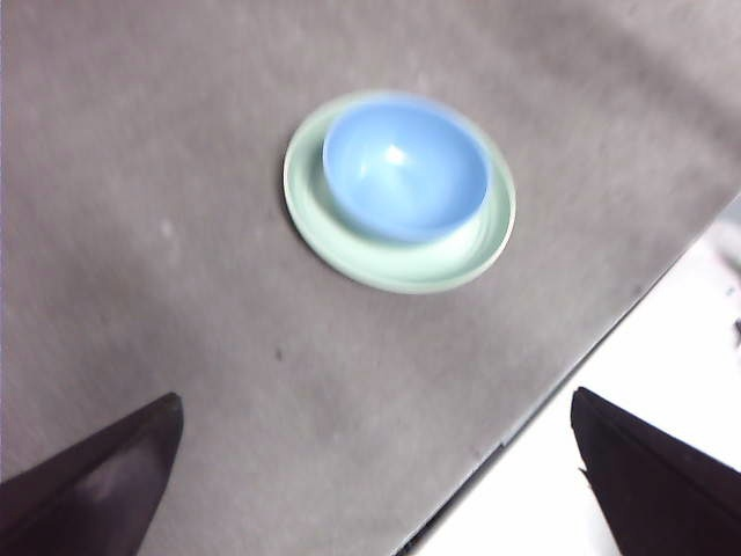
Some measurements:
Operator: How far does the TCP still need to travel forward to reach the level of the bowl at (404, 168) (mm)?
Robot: Still 374 millimetres.
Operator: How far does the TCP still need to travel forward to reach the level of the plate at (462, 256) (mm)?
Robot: Still 321 millimetres.
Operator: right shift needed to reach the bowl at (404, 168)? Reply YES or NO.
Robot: YES
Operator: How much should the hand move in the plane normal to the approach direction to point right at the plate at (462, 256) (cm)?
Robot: Go 7.0 centimetres right and 6.8 centimetres down.
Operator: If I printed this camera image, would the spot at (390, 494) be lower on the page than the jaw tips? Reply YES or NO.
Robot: YES.
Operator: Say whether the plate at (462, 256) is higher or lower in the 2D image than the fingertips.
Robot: The plate at (462, 256) is higher in the 2D image.
